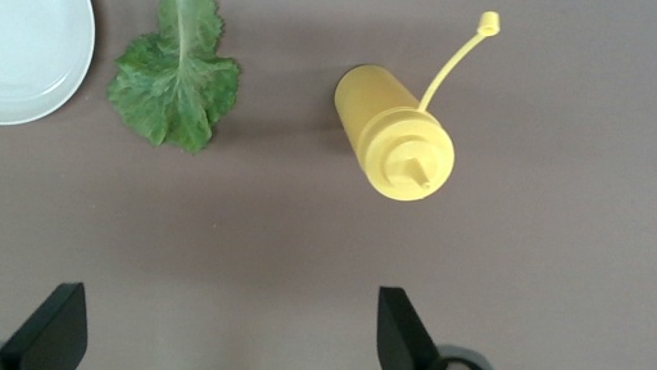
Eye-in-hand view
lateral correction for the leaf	Left 3.1in.
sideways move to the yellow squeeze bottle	Right 4.0in.
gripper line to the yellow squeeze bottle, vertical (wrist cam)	Up 0.7in.
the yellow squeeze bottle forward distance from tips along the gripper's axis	6.6in.
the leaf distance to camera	18.6in.
